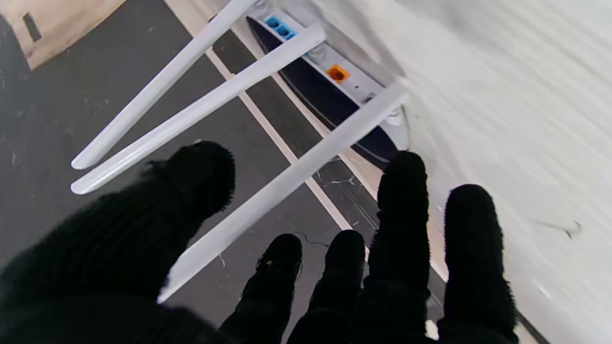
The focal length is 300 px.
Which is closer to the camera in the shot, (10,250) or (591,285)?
(591,285)

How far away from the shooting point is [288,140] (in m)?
0.455

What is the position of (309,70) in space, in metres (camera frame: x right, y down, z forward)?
(0.002, -0.085, 0.251)

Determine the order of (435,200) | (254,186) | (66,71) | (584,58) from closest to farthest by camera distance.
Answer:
(584,58)
(435,200)
(254,186)
(66,71)

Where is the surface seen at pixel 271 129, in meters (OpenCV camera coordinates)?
(-0.053, -0.065, 0.463)

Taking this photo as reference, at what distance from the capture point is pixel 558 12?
0.090 metres

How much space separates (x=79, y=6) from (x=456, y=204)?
735 millimetres

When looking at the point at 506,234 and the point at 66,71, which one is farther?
the point at 66,71

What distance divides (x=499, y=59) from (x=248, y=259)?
37.5cm

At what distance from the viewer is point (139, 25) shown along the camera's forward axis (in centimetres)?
53.5

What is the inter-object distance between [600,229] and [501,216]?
0.068 meters

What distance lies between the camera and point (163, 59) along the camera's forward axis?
514 mm

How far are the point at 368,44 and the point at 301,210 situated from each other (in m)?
0.279

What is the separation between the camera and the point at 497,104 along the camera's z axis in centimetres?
13.7

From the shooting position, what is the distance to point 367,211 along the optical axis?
0.417 m

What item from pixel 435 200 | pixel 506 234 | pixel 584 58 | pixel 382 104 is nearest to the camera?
pixel 584 58

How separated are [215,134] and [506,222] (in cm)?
39.8

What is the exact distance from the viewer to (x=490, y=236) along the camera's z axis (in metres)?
0.104

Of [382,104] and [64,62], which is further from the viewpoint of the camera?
[64,62]

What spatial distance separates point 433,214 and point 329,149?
20.9 centimetres

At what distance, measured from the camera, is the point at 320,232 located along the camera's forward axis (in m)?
0.416

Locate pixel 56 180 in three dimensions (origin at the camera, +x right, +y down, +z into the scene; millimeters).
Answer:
(-404, 14, 473)

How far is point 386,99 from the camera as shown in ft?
0.575
